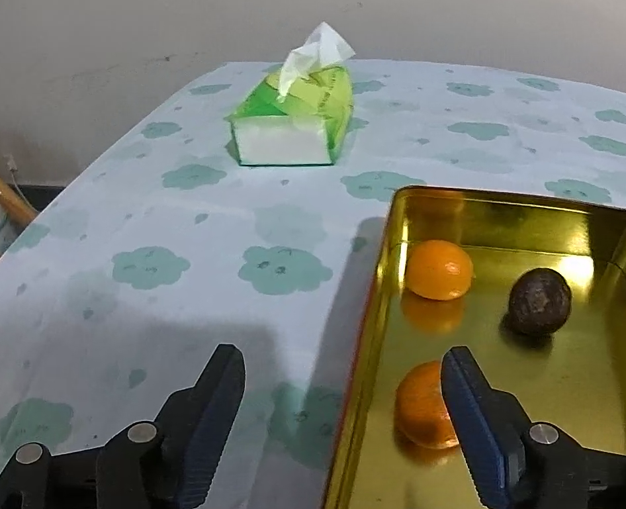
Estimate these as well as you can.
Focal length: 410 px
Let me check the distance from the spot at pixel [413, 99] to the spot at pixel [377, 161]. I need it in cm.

approximately 15.9 cm

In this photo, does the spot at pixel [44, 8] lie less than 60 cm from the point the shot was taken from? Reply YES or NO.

NO

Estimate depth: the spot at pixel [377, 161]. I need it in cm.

approximately 36.5 cm

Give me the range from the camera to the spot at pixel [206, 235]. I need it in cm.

approximately 31.4 cm

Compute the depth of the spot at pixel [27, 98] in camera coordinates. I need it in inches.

approximately 46.2 in

